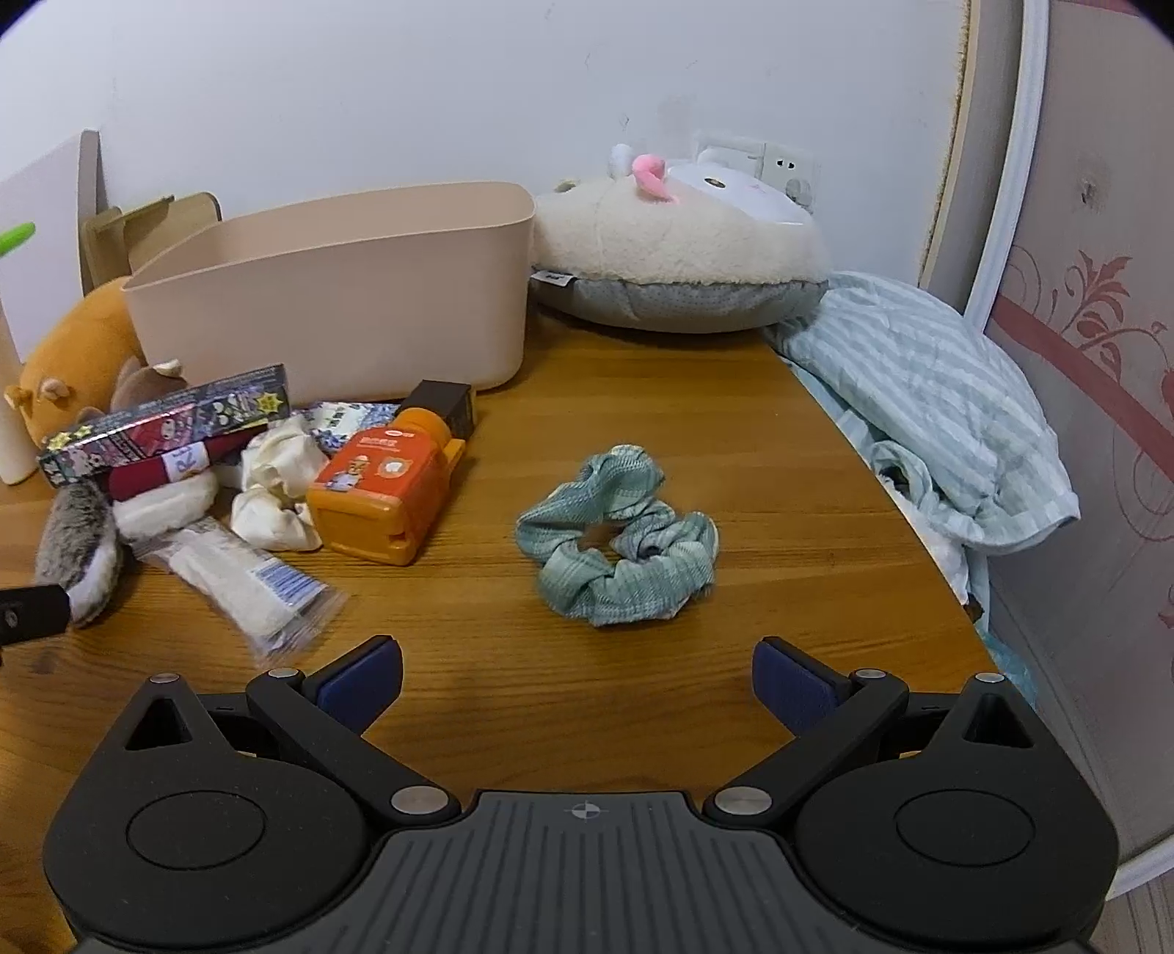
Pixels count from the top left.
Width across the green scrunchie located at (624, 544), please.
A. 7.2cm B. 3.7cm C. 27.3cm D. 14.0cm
A. 7.2cm

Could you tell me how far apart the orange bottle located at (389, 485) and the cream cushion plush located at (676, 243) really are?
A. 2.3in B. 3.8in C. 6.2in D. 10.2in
D. 10.2in

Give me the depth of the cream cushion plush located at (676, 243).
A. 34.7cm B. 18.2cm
A. 34.7cm

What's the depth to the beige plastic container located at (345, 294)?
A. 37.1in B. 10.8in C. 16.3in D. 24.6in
B. 10.8in

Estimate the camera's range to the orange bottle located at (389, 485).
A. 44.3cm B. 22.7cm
B. 22.7cm

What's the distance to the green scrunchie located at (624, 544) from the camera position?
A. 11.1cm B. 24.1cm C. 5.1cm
B. 24.1cm

